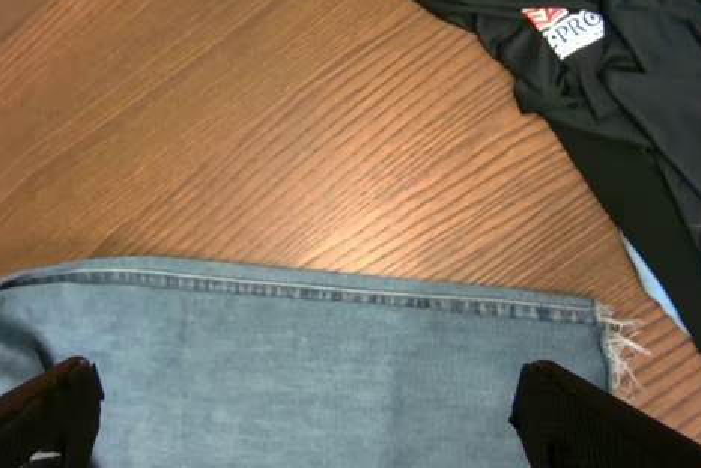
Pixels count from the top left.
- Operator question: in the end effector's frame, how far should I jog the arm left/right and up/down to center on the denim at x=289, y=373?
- left 15 millimetres and down 201 millimetres
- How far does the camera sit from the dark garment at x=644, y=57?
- about 322 millimetres
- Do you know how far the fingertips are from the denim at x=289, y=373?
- about 295 millimetres
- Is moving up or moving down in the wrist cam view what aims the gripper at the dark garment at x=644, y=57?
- up
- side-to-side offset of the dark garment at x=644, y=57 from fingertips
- right 223 millimetres
